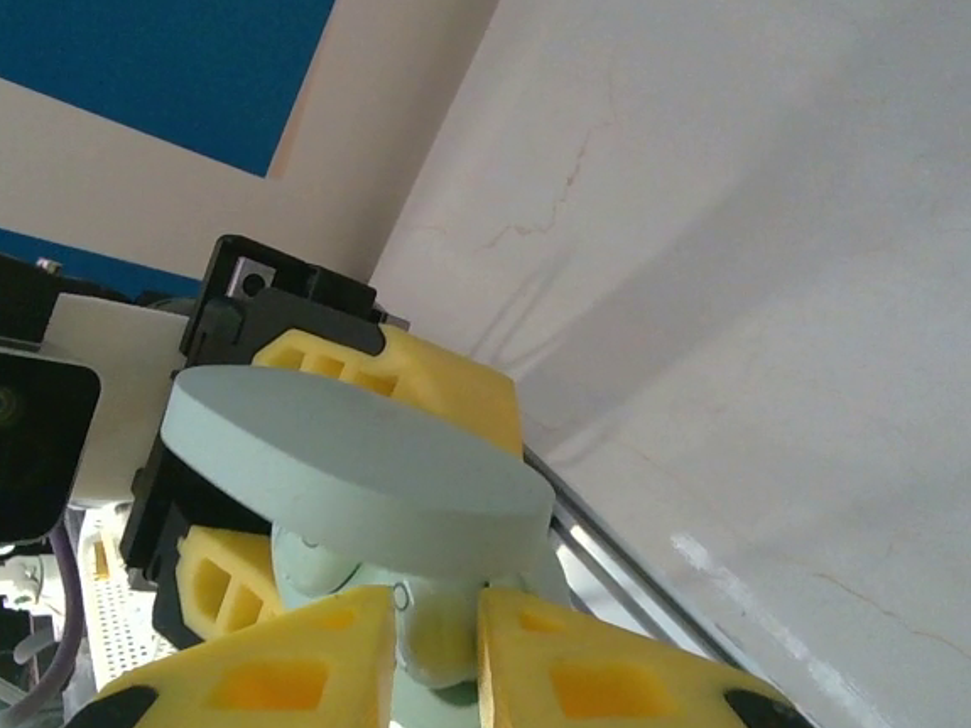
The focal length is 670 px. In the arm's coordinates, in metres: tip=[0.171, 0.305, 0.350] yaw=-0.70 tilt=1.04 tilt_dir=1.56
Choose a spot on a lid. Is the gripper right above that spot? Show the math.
Lid: at (355, 463)
Going straight down, the gripper lands at: (957, 575)
Gap right in the picture ≈ 0.011 m (as if seen from straight overhead; perspective puts the point's pixel left of the landing spot)
Gap up in the picture ≈ 0.018 m
Picture right, in the arm's axes = (cos(yaw), sin(yaw)) = (cos(-0.70), sin(-0.70)) = (0.765, -0.644)
Picture up, in the arm's axes = (-sin(yaw), cos(yaw)) = (0.644, 0.765)
Move = gap right × picture right + gap up × picture up = 0.011 × (0.765, -0.644) + 0.018 × (0.644, 0.765) = (0.020, 0.007) m
Target = tip + move = (0.171, 0.305) + (0.020, 0.007) = (0.191, 0.312) m
Length of the move = √(0.020² + 0.007²) = 0.021 m
Lined up (within 0.02 m)? 0.021 ≥ 0.02, so no
